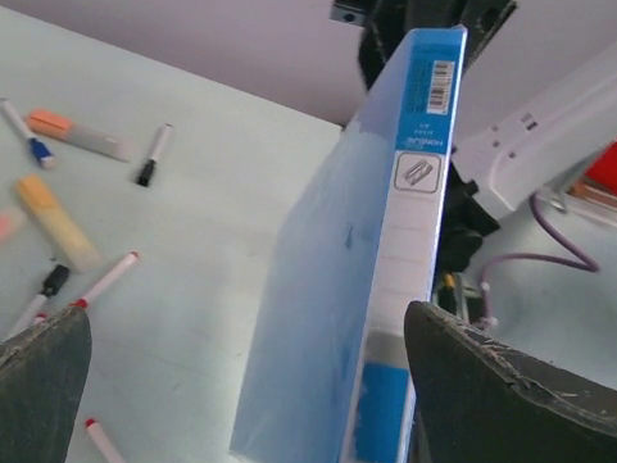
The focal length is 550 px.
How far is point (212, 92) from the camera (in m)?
0.725
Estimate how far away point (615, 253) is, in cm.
75.4
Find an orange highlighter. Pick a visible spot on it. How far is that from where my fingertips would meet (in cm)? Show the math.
Where the fingertips would meet: at (243, 313), depth ≈ 14.9 cm
Orange highlighter: at (48, 123), depth ≈ 57.8 cm
Forward = object depth - fingertip depth = 57.8 - 14.9 = 42.9 cm
Right of the fingertips ≈ -21.0 cm
Down from the fingertips ≈ -14.8 cm
Total distance = √(forward² + right² + down²) = √(42.9² + (-21.0)² + (-14.8)²) = 50.0 cm
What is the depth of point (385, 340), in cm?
15.6
